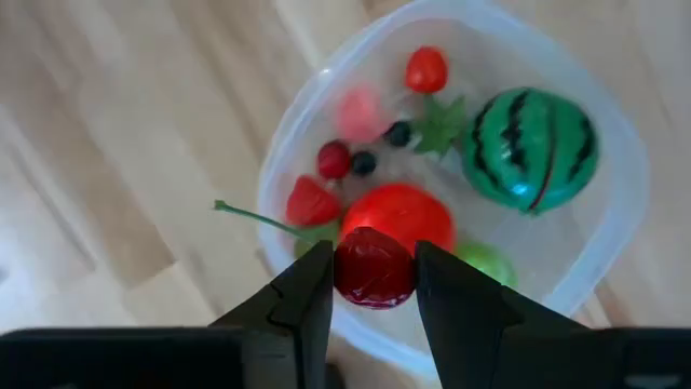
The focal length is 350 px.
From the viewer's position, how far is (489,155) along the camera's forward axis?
17.3 cm

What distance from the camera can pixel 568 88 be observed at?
217 millimetres

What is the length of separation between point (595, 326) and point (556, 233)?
2.83 inches

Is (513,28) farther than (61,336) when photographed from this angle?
Yes

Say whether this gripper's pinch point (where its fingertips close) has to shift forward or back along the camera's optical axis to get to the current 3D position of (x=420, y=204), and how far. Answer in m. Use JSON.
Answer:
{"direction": "forward", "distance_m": 0.069}

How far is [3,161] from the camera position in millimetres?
210

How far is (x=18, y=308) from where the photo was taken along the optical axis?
21.9 centimetres

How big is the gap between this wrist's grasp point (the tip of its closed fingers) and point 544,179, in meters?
0.10

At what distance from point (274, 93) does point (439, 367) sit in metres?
0.18

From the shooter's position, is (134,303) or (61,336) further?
(134,303)

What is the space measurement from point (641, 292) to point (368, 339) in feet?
0.61

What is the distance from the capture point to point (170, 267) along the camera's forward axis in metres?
0.22

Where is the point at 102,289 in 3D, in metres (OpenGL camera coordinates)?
(-0.157, -0.057, -0.220)

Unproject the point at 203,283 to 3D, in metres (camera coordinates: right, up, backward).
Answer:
(-0.093, -0.054, -0.222)

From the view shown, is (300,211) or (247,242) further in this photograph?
(247,242)

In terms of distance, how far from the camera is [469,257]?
18.4cm

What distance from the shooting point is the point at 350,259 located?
102mm

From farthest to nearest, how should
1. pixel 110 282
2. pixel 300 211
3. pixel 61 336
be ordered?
pixel 110 282 → pixel 300 211 → pixel 61 336

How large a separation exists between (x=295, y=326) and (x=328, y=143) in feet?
0.49

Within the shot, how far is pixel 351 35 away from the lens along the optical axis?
0.21 metres

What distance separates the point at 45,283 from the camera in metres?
0.22

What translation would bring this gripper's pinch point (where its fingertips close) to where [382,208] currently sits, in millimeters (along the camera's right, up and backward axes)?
(7, 15, -69)

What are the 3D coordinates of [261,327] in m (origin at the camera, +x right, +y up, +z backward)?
(-0.014, -0.021, -0.056)

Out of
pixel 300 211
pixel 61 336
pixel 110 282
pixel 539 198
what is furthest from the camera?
pixel 110 282

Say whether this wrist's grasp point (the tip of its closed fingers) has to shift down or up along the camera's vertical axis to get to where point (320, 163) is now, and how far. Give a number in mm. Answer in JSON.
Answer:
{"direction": "up", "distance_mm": 39}

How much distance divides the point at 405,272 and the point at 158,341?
0.08 m

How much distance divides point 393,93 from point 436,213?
82 mm
